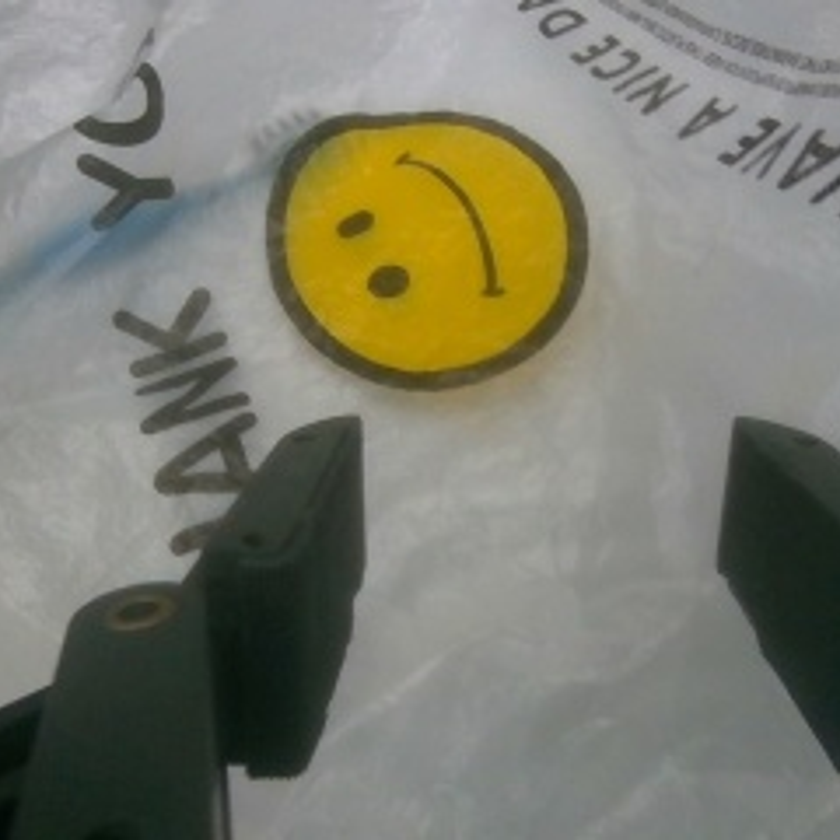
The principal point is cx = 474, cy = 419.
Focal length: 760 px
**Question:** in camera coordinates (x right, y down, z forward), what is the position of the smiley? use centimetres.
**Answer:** (-1.4, -5.2, 22.9)

